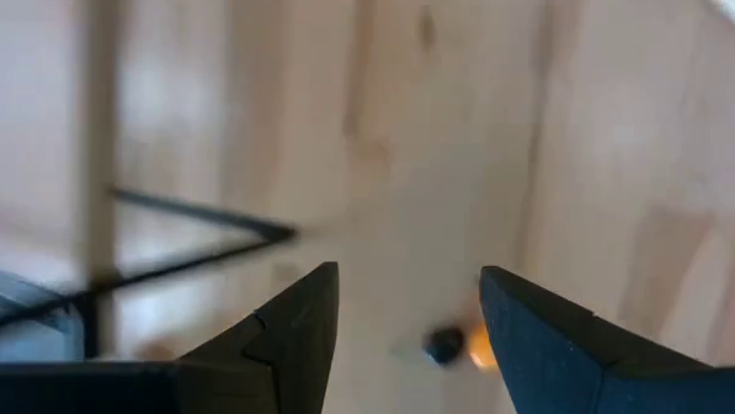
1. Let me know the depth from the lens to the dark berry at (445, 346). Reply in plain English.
The dark berry at (445, 346) lies at roughly 9.2 inches from the camera.
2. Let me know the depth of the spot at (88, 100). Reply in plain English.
The spot at (88, 100) lies at roughly 13.5 inches from the camera.
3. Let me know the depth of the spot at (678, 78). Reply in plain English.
The spot at (678, 78) lies at roughly 7.6 inches from the camera.
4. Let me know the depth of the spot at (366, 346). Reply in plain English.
The spot at (366, 346) lies at roughly 10.7 inches from the camera.
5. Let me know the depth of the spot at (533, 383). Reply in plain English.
The spot at (533, 383) lies at roughly 3.0 inches from the camera.
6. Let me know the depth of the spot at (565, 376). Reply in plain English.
The spot at (565, 376) lies at roughly 2.6 inches from the camera.
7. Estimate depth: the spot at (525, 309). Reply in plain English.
The z-distance from the camera to the spot at (525, 309) is 3.1 inches.
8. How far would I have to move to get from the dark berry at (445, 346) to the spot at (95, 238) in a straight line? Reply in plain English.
The direct distance between the dark berry at (445, 346) and the spot at (95, 238) works out to 12.6 inches.
